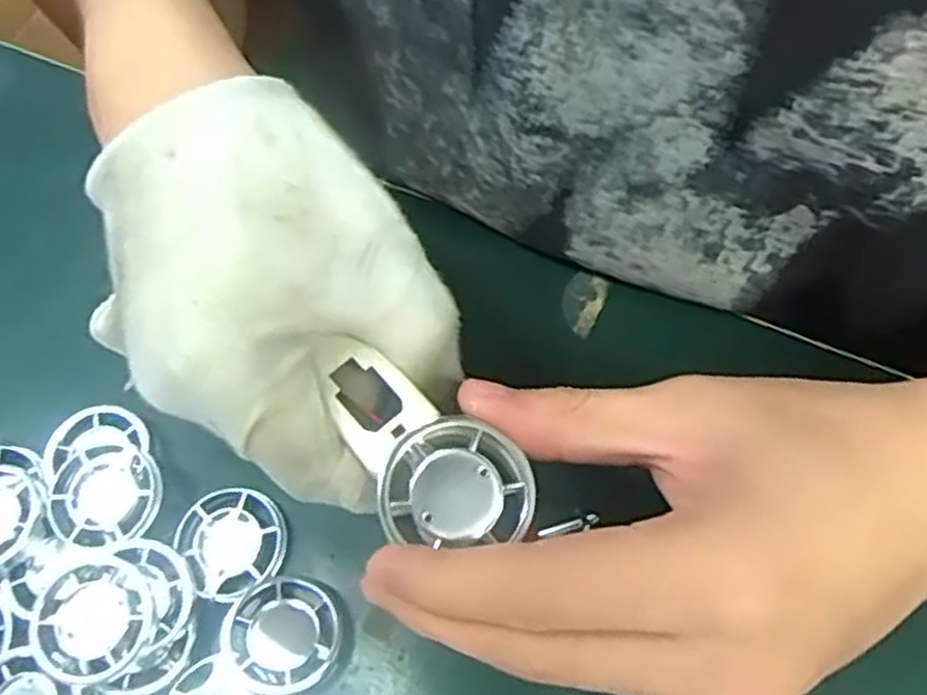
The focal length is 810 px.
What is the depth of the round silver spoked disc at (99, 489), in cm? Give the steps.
Edge pixels: (50, 496), (161, 495)
Actual span ~ 3.9 cm
Apparent span = sqrt((161 - 50)**2 + (496 - 495)**2) = 111 px
Depth = focal length * actual span / apparent span = 810 * 3.9 / 111 = 28.5 cm
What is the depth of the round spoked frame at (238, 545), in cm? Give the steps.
Edge pixels: (186, 562), (282, 513)
Actual span ~ 3.8 cm
Apparent span = sqrt((282 - 186)**2 + (562 - 513)**2) = 108 px
Depth = focal length * actual span / apparent span = 810 * 3.8 / 108 = 28.5 cm
